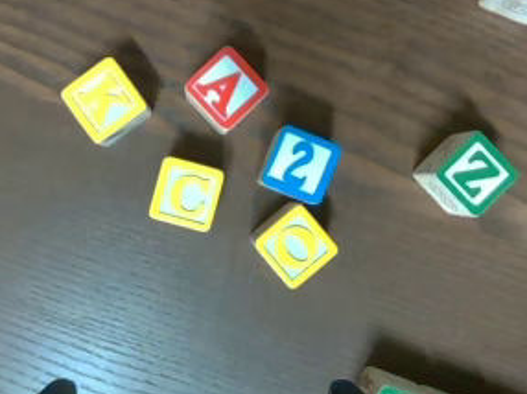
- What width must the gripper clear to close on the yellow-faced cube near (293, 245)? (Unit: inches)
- Approximately 1 inch
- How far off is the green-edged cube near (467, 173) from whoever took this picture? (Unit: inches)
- Approximately 11 inches
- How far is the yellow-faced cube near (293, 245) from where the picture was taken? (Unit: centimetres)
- Approximately 28 centimetres
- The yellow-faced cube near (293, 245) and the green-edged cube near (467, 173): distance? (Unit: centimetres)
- Approximately 9 centimetres
